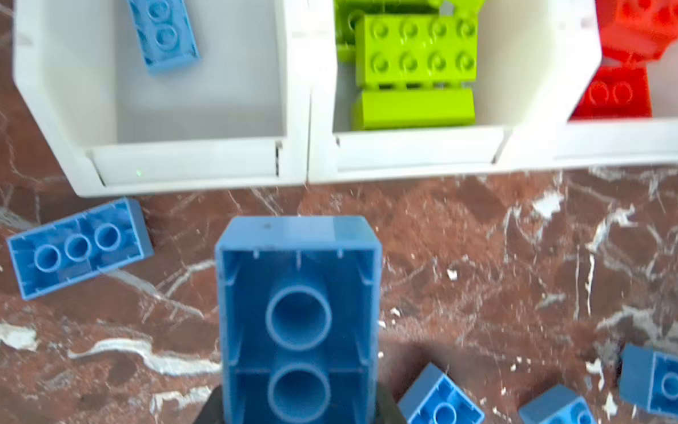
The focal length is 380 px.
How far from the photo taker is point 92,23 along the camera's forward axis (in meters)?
0.186

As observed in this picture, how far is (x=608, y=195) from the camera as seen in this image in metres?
0.275

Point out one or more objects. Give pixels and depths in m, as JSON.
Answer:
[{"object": "single blue lego", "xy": [159, 11], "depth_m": 0.213}]

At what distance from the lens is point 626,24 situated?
0.183m

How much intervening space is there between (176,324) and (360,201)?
13.0 centimetres

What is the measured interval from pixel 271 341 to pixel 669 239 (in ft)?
1.008

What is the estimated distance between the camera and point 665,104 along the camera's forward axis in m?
0.260

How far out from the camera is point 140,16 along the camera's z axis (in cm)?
21.1

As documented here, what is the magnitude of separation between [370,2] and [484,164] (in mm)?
110

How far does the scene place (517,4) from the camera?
203 mm

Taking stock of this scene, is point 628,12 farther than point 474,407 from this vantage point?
No

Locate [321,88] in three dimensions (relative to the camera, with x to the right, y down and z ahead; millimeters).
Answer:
(-9, -51, 166)

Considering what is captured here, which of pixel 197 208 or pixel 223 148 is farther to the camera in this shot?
pixel 197 208

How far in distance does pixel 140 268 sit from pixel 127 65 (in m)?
0.115

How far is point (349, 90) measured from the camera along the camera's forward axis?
0.241 m

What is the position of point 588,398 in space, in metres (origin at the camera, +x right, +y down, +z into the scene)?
(0.154, 0.108, 0.267)

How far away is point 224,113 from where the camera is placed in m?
0.227
